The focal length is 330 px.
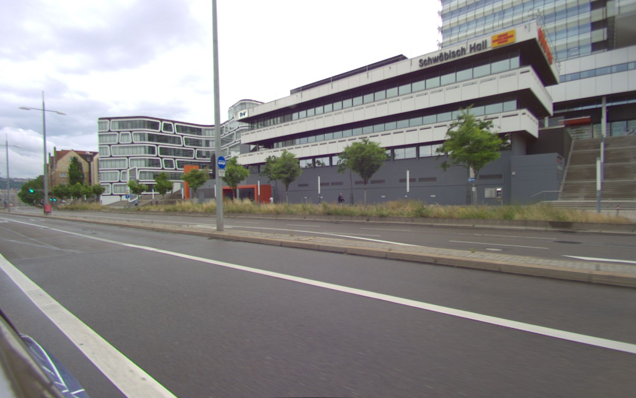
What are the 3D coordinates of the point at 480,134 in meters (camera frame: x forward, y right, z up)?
(20.34, 10.31, 3.81)

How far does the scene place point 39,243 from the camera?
15.4m

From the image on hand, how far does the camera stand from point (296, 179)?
3227 centimetres

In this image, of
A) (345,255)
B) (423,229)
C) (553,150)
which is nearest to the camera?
(345,255)

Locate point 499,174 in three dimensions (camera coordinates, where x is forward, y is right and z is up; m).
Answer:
(36.18, 20.44, 2.45)

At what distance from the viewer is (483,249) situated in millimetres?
10586

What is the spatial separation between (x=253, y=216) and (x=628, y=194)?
110 feet

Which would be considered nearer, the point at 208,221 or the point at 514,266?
the point at 514,266

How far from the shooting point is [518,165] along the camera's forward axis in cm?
3376

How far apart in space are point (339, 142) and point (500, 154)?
98.1 ft

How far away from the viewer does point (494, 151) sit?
20435mm

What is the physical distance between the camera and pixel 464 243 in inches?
481

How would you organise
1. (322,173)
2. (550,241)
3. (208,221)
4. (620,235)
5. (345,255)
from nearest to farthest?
(345,255)
(550,241)
(620,235)
(208,221)
(322,173)

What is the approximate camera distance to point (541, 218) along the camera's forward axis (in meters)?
16.5

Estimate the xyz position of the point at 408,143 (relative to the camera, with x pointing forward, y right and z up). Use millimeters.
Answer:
(41569, 12049, 6596)

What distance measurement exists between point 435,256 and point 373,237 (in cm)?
683

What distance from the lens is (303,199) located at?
56.0 metres

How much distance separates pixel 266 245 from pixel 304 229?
10.0 meters

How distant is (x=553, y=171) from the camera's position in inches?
1254

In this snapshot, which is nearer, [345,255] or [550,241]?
[345,255]

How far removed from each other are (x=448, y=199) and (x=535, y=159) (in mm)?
9976

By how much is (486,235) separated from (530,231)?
3.04m

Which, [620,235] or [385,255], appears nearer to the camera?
[385,255]
